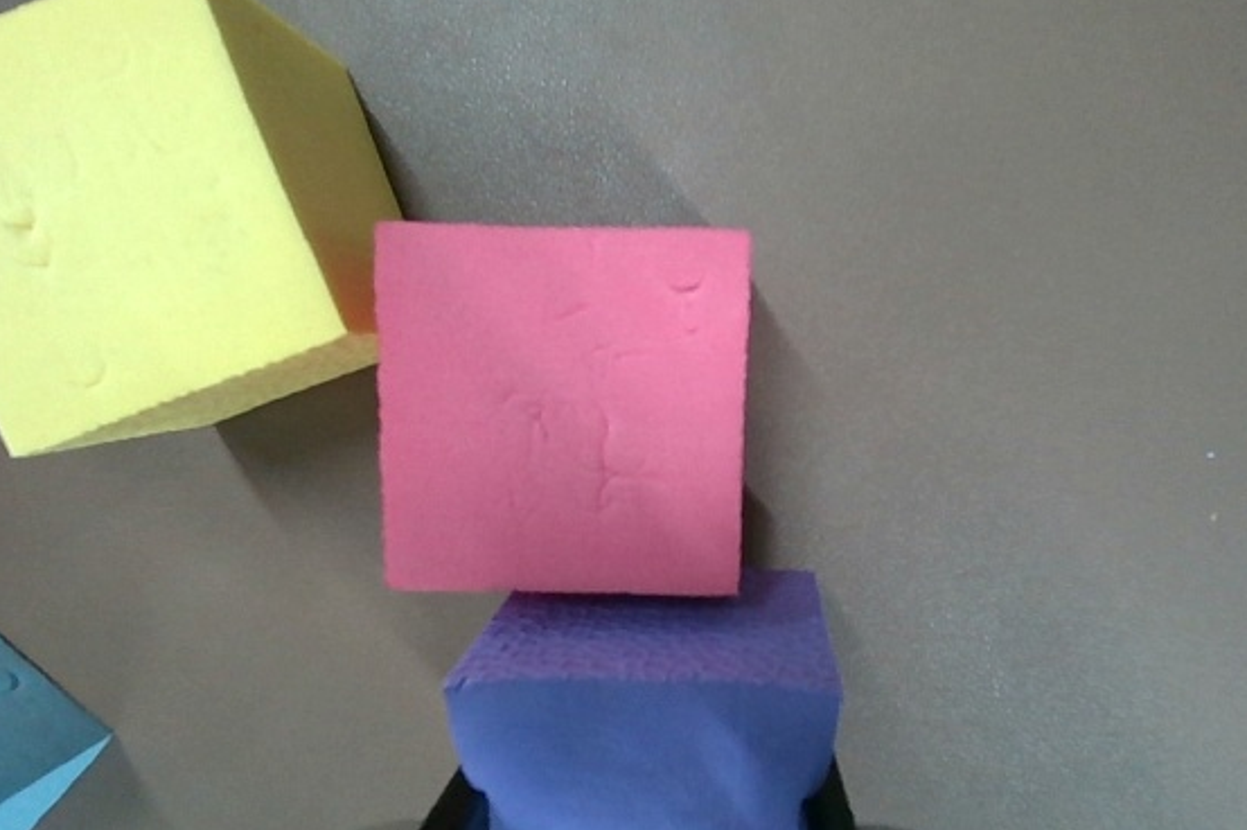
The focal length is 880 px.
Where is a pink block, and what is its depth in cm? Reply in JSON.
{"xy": [560, 366], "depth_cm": 13.9}
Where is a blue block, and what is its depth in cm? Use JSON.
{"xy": [39, 738], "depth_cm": 19.7}
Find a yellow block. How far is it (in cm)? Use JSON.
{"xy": [186, 192], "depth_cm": 13.5}
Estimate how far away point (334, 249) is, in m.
0.146
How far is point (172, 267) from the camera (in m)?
0.137
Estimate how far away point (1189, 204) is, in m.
0.192
